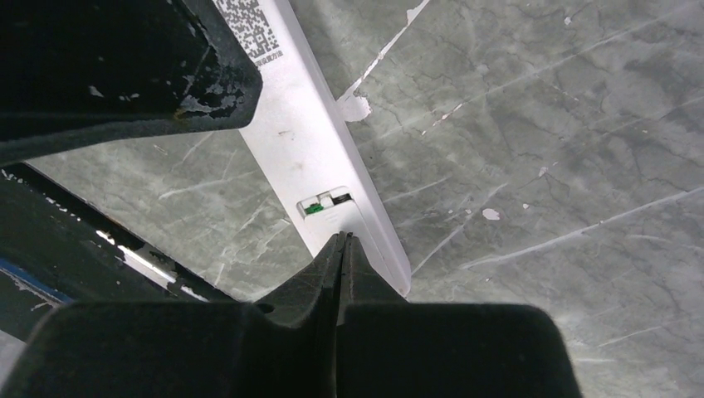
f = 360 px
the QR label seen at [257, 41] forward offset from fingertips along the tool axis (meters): 0.036
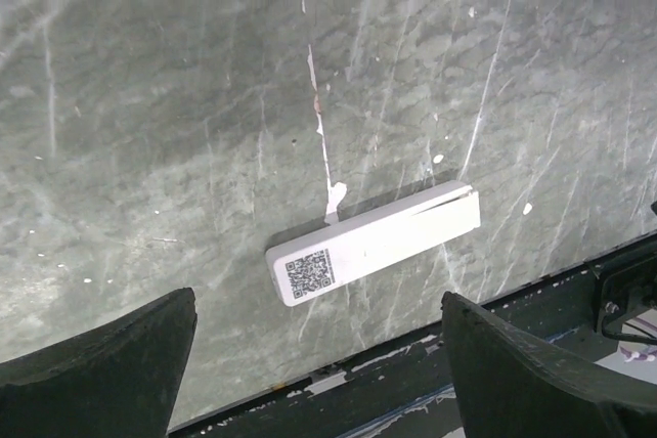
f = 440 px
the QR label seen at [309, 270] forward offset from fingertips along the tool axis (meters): 0.081
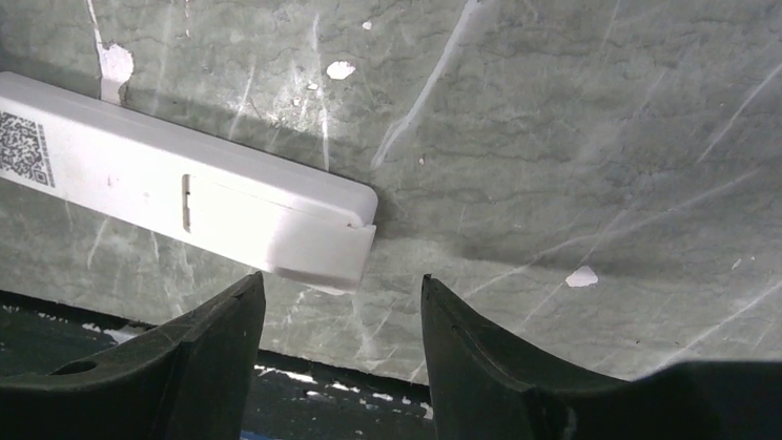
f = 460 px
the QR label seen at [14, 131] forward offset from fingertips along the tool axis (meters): 0.043
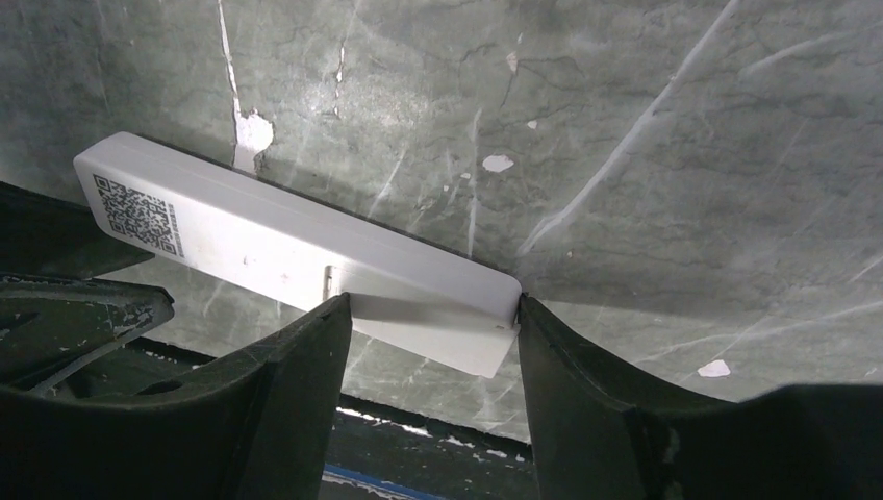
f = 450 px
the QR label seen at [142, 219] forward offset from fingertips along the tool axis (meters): 0.024
